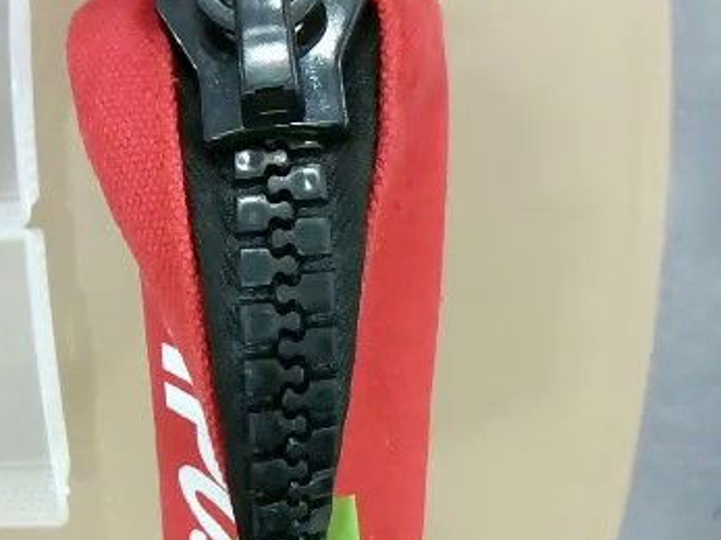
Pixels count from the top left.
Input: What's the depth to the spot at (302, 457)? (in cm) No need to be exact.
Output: about 10 centimeters
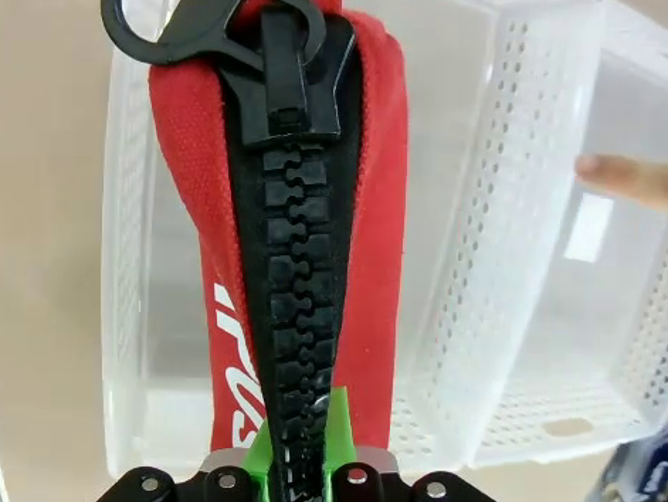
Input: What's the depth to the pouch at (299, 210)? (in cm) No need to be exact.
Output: about 10 centimeters
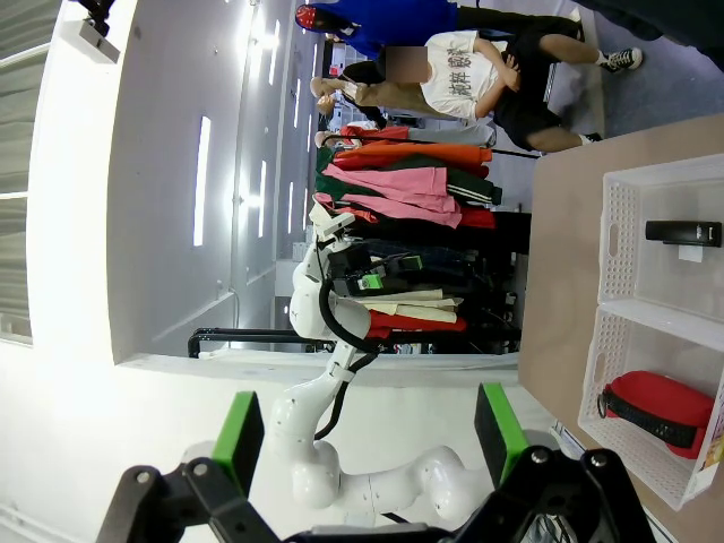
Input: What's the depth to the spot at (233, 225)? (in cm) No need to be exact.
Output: about 364 centimeters
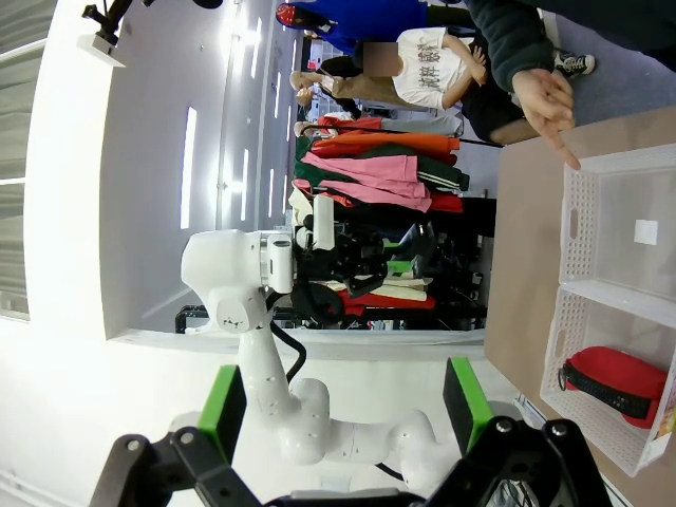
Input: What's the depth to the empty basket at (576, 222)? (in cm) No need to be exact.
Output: about 57 centimeters
